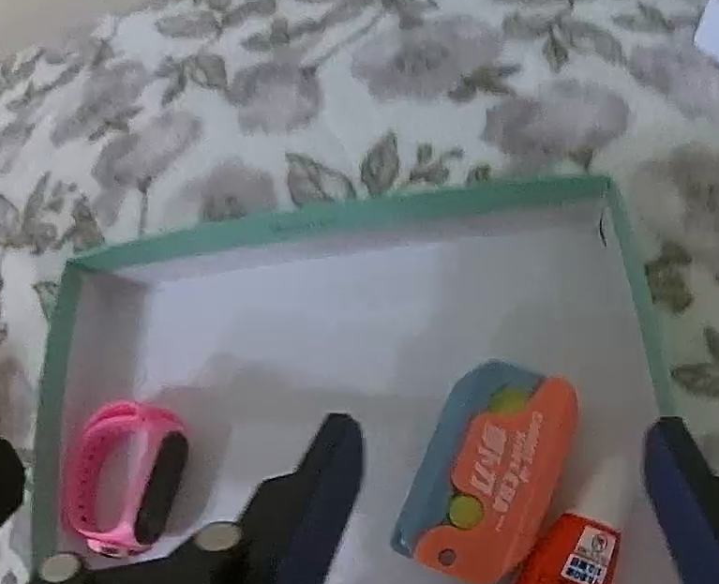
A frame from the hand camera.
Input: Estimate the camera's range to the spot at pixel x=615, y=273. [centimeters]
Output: 20.0 cm
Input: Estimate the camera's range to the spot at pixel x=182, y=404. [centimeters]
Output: 22.3 cm
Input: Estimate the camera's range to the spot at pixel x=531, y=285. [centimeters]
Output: 20.8 cm
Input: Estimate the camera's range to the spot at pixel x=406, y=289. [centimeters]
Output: 21.9 cm
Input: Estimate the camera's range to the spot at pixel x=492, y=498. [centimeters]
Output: 15.9 cm
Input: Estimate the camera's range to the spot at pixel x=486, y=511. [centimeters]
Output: 15.8 cm
